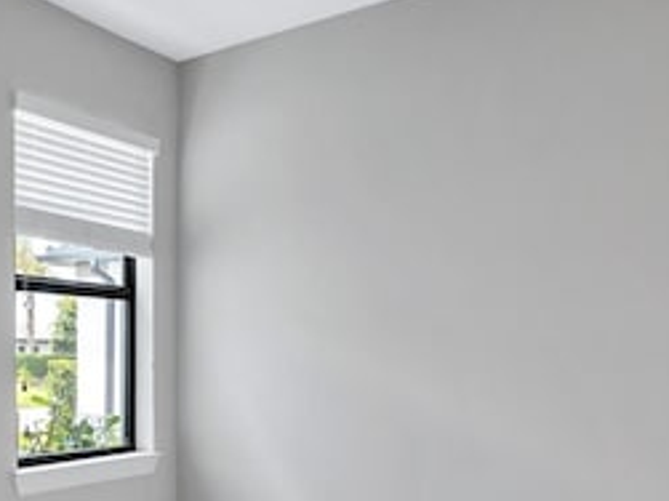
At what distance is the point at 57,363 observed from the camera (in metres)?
3.24

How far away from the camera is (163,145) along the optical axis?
12.5 ft

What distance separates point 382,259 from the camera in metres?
3.35

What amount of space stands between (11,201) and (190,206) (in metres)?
1.02

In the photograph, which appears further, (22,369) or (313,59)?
(313,59)

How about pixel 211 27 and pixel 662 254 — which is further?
pixel 211 27

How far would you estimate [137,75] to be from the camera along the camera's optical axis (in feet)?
12.1

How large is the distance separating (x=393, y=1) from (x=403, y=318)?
1.24 meters

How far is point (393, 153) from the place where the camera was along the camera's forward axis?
3384 mm

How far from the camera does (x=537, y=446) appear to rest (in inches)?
118

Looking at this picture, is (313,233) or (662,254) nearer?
(662,254)

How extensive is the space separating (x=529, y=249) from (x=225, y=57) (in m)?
1.63

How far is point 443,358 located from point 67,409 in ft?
5.09

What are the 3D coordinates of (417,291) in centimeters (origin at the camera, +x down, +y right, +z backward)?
(17, 30, -327)

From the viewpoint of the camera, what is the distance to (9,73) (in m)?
3.01

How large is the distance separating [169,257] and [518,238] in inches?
61.3

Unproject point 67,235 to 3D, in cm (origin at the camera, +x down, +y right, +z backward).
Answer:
(-6, -107, -318)

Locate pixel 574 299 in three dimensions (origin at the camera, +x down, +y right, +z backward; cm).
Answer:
(19, 80, -301)

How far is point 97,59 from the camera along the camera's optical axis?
11.3 feet

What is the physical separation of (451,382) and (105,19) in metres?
2.02

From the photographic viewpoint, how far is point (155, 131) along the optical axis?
12.3 ft
